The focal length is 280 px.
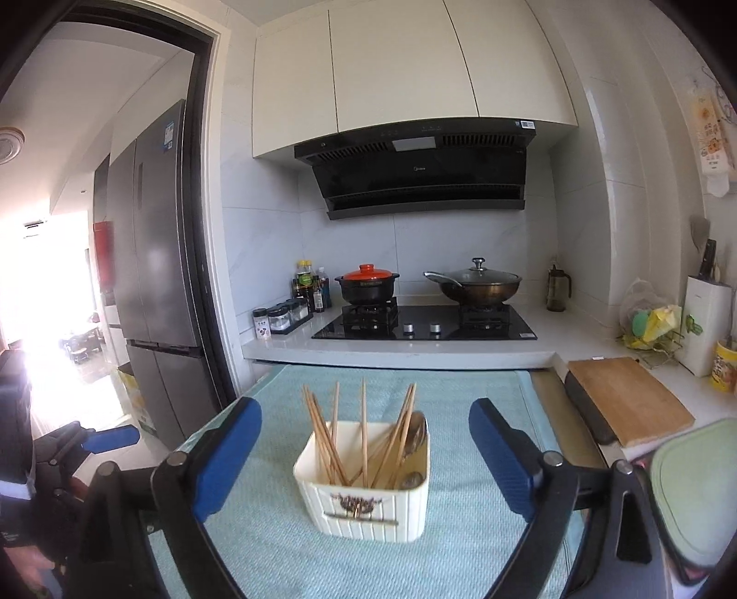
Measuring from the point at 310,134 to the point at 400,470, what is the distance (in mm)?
1063

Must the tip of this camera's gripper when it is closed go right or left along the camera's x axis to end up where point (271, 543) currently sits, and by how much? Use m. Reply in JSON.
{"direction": "left", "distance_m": 0.135}

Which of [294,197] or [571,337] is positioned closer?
[571,337]

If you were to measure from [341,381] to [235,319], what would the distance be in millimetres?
459

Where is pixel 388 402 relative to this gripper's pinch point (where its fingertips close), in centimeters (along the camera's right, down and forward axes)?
(5.7, 16.5, 53.0)

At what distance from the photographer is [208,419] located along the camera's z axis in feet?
3.53

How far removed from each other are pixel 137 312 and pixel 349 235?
1.16 m

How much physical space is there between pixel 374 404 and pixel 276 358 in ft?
1.41

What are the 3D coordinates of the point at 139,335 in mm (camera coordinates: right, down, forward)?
(-1179, 86, 1139)

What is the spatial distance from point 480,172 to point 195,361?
1.37m

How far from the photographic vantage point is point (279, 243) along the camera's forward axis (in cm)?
120.1

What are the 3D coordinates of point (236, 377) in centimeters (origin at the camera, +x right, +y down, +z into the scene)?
(-46.2, 21.3, 94.1)

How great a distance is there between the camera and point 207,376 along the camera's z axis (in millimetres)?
989

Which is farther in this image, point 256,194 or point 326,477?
point 256,194

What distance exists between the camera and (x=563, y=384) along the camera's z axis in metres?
0.60

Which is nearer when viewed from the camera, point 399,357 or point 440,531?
point 440,531

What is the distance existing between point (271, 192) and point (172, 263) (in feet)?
1.71

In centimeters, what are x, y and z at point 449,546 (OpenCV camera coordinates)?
(11.4, 30.5, 27.5)

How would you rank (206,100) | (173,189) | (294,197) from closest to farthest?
(206,100)
(173,189)
(294,197)

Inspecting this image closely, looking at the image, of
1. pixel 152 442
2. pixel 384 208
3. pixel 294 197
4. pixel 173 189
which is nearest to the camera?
pixel 173 189

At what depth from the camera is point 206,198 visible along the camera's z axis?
76.9 centimetres

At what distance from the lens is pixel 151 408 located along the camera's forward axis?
1.33 m

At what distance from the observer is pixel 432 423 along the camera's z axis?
0.56 metres

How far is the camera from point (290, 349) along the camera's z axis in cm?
90.3

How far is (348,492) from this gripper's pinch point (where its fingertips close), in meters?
0.21

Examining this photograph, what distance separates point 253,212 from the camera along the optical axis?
39.75 inches

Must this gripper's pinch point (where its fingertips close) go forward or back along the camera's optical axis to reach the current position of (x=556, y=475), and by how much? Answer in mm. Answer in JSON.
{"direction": "back", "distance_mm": 67}
